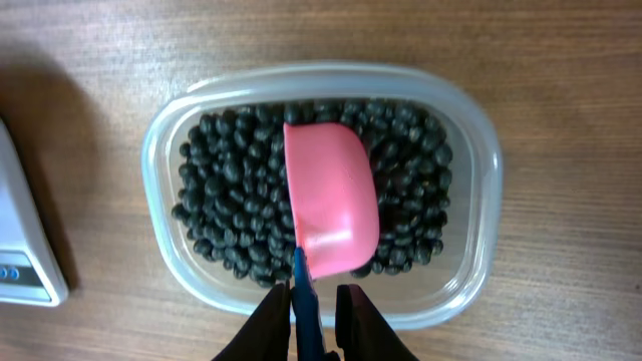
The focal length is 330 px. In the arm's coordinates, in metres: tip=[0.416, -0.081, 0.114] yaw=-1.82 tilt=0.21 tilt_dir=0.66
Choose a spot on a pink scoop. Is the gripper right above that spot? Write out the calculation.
Pink scoop: at (331, 185)
Spot straight below the gripper: (334, 237)
Gap right in the picture ≈ -0.003 m
Gap up in the picture ≈ 0.019 m
Picture right, in the arm's axes = (cos(yaw), sin(yaw)) = (cos(-1.82), sin(-1.82)) = (-0.247, -0.969)
Picture up, in the arm's axes = (-sin(yaw), cos(yaw)) = (0.969, -0.247)
Move = gap right * picture right + gap up * picture up = -0.003 * (-0.247, -0.969) + 0.019 * (0.969, -0.247) = (0.019, -0.002) m
Goal = tip + move = (0.416, -0.081) + (0.019, -0.002) = (0.435, -0.083) m
Length of the move = sqrt(0.019^2 + (-0.002)^2) = 0.019 m
Lined up (within 0.02 m)? 0.019 < 0.02, so yes
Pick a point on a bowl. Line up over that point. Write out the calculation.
Bowl: at (422, 297)
Spot straight below the gripper: (334, 237)
Gap right in the picture ≈ 0.041 m
Gap up in the picture ≈ -0.037 m
Picture right, in the arm's axes = (cos(yaw), sin(yaw)) = (cos(-1.82), sin(-1.82)) = (-0.247, -0.969)
Picture up, in the arm's axes = (-sin(yaw), cos(yaw)) = (0.969, -0.247)
Move = gap right * picture right + gap up * picture up = 0.041 * (-0.247, -0.969) + (-0.037) * (0.969, -0.247) = (-0.046, -0.031) m
Goal = tip + move = (0.416, -0.081) + (-0.046, -0.031) = (0.370, -0.112) m
Length of the move = sqrt((-0.046)^2 + (-0.031)^2) = 0.055 m
Lined up before moving (within 0.02 m)? 0.055 >= 0.02, so no
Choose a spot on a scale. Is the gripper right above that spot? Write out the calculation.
Scale: at (32, 281)
Spot straight below the gripper: (334, 237)
Gap right in the picture ≈ -0.272 m
Gap up in the picture ≈ -0.107 m
Picture right, in the arm's axes = (cos(yaw), sin(yaw)) = (cos(-1.82), sin(-1.82)) = (-0.247, -0.969)
Picture up, in the arm's axes = (-sin(yaw), cos(yaw)) = (0.969, -0.247)
Move = gap right * picture right + gap up * picture up = -0.272 * (-0.247, -0.969) + (-0.107) * (0.969, -0.247) = (-0.036, 0.290) m
Goal = tip + move = (0.416, -0.081) + (-0.036, 0.290) = (0.380, 0.209) m
Length of the move = sqrt((-0.036)^2 + 0.290^2) = 0.292 m
Lined up (within 0.02 m)? 0.292 >= 0.02, so no
